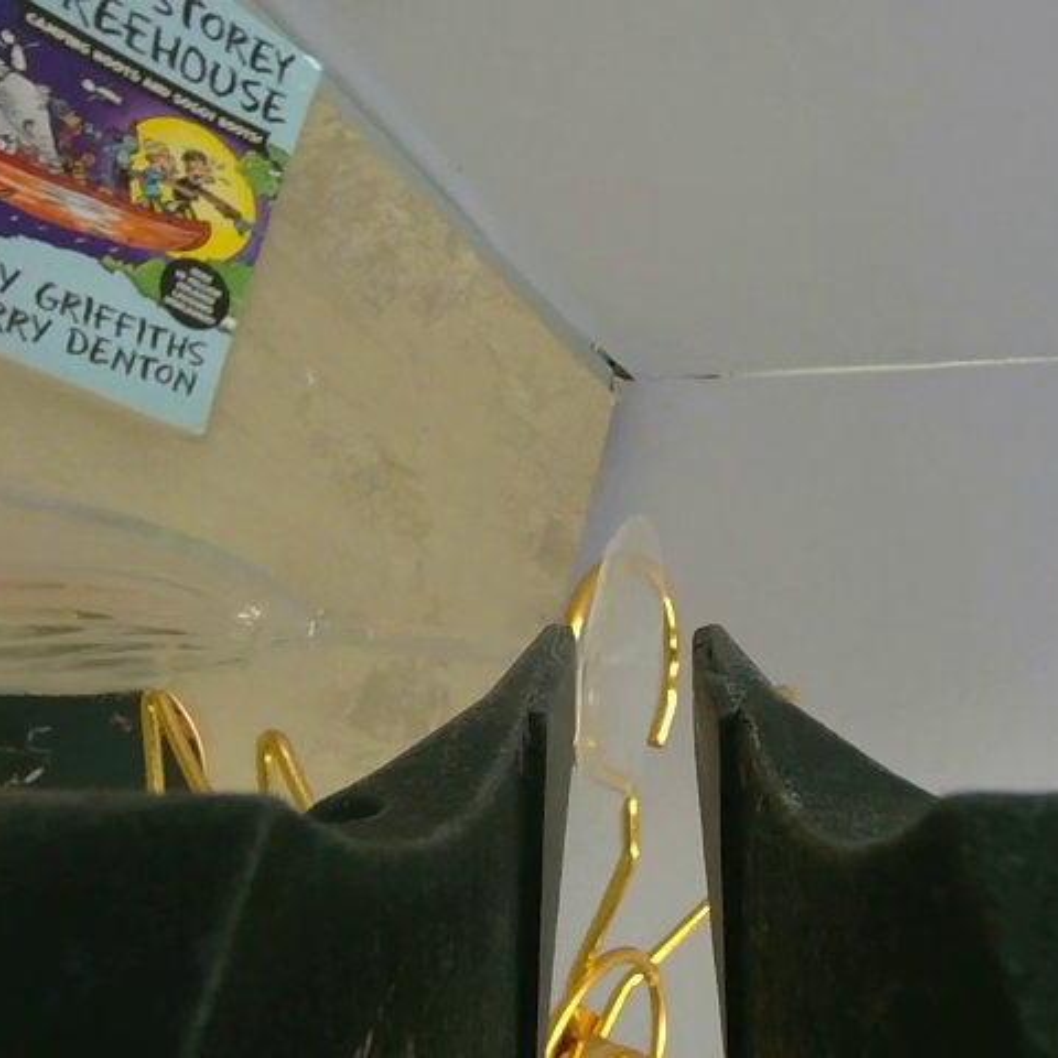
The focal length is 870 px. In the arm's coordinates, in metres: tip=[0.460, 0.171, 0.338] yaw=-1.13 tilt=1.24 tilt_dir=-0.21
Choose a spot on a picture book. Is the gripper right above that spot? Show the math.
Picture book: at (106, 142)
Where the gripper would land: left of the image
Gap right in the image ≈ 0.075 m
Gap up in the image ≈ 0.173 m
Image right, in the arm's axes = (cos(yaw), sin(yaw)) = (cos(-1.13), sin(-1.13)) = (0.427, -0.904)
Image up, in the arm's axes = (-sin(yaw), cos(yaw)) = (0.904, 0.427)
Move = gap right × image right + gap up × image up = 0.075 × (0.427, -0.904) + 0.173 × (0.904, 0.427) = (0.188, 0.006) m
New position = tip + move = (0.460, 0.171) + (0.188, 0.006) = (0.648, 0.177) m
Length of the move = √(0.188² + 0.006²) = 0.188 m
Lined up (within 0.02 m)? 0.188 ≥ 0.02, so no
